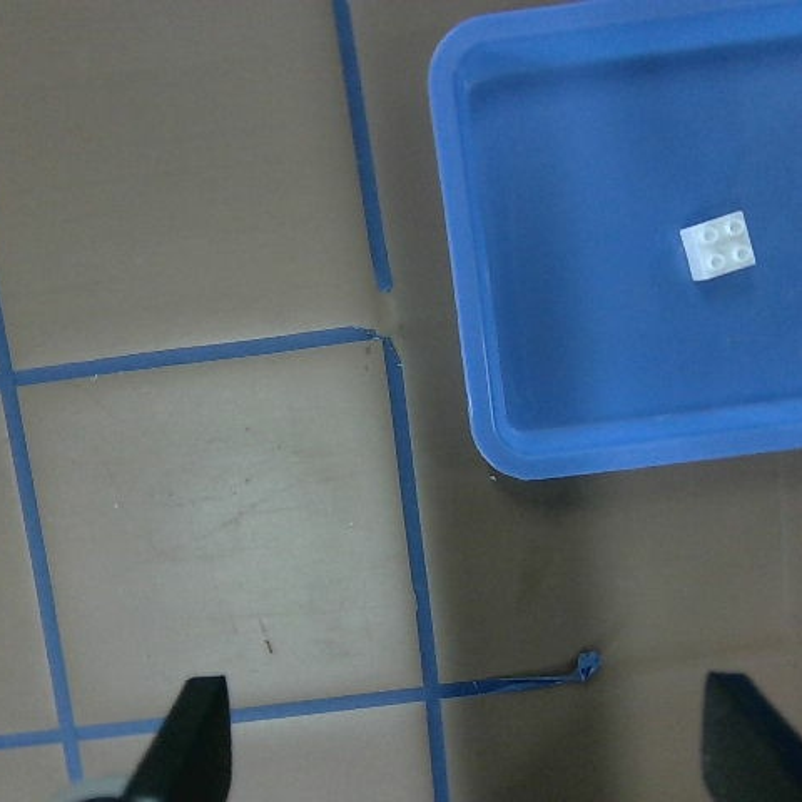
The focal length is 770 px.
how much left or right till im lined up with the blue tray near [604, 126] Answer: Should be 10.6 centimetres right.
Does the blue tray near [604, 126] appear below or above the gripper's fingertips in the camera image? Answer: The blue tray near [604, 126] appears above the gripper's fingertips in the camera image.
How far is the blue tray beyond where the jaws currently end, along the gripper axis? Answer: 33.3 centimetres ahead.
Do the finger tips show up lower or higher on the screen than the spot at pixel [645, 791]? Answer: In the picture, the finger tips appear higher than the spot at pixel [645, 791].
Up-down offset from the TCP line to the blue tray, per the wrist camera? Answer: Target offset 19.3 centimetres up.
